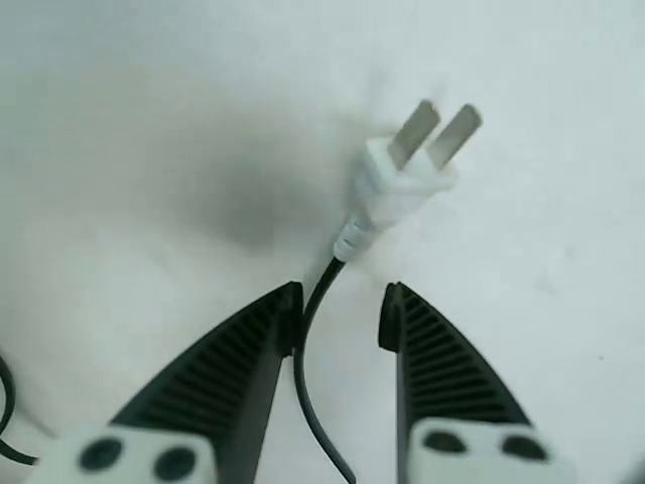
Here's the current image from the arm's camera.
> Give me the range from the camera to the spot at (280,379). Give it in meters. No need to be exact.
About 0.18m.
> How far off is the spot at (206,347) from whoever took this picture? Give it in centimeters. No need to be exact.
About 10cm.
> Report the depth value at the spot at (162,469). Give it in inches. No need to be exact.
About 3in.
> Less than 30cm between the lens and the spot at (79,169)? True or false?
True.
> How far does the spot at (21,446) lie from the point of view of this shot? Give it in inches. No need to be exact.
About 9in.
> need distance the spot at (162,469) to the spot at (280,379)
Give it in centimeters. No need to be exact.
About 11cm.
